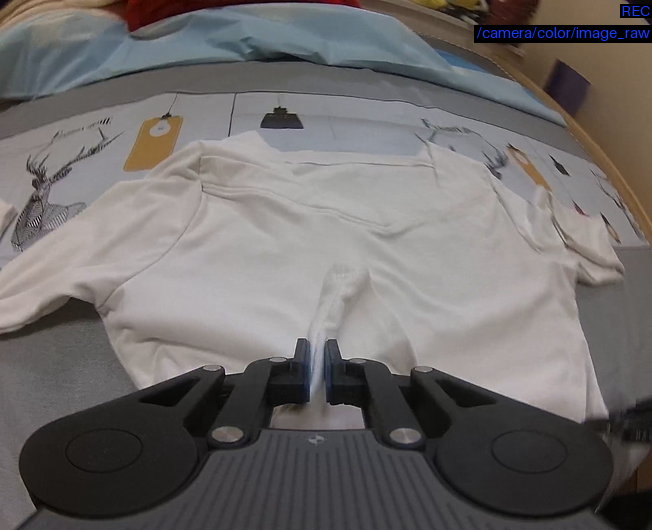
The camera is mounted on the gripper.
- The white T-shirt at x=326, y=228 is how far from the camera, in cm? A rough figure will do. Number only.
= 28
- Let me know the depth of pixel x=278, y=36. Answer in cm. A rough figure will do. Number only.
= 48
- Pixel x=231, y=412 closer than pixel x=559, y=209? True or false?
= True.
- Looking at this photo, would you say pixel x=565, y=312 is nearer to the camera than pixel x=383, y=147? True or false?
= True.
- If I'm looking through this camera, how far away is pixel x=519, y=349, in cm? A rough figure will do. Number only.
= 24
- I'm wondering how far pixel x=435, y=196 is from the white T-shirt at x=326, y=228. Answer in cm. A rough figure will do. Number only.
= 15
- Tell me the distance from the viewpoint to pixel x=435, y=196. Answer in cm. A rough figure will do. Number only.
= 34
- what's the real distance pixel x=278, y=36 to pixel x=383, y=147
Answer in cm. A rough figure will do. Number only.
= 37
